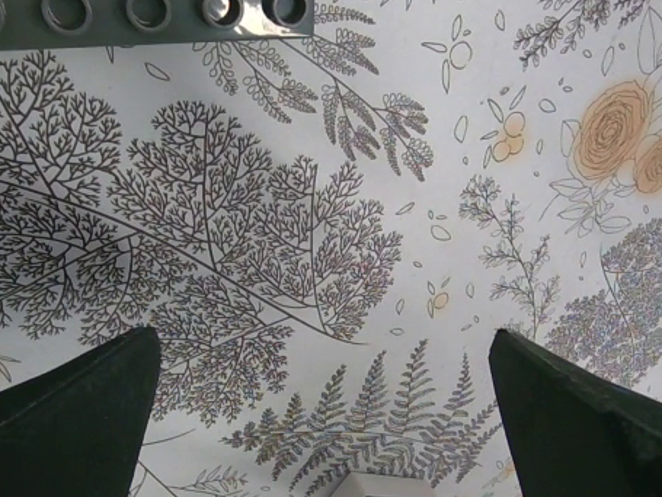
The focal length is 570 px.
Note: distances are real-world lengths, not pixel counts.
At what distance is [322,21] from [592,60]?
0.344ft

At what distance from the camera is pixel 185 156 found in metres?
0.153

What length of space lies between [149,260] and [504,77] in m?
0.125

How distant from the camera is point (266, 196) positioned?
0.170 metres

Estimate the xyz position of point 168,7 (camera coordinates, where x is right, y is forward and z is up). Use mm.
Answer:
(-34, 122, 51)

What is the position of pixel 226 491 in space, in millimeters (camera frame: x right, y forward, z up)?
(-42, 226, -99)

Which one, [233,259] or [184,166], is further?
[233,259]

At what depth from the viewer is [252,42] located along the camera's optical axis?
0.482 ft

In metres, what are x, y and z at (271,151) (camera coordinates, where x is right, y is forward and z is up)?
(-0.017, 0.164, 0.027)

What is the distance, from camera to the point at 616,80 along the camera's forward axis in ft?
0.688

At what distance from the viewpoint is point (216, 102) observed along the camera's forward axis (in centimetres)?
15.0

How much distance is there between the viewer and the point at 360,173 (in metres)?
0.180

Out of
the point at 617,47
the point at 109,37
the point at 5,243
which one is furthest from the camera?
the point at 617,47

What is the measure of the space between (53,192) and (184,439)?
10.3cm

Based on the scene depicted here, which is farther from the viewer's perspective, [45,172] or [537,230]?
[537,230]

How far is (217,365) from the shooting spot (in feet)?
0.631

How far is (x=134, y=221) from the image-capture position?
15.6cm

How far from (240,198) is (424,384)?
0.424ft

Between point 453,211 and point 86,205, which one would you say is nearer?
point 86,205

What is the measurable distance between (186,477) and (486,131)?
0.548ft

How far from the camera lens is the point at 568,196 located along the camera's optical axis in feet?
0.754

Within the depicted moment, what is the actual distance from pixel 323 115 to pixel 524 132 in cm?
7.9

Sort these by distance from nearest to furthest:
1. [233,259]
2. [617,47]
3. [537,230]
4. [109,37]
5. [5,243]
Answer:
[109,37]
[5,243]
[233,259]
[617,47]
[537,230]
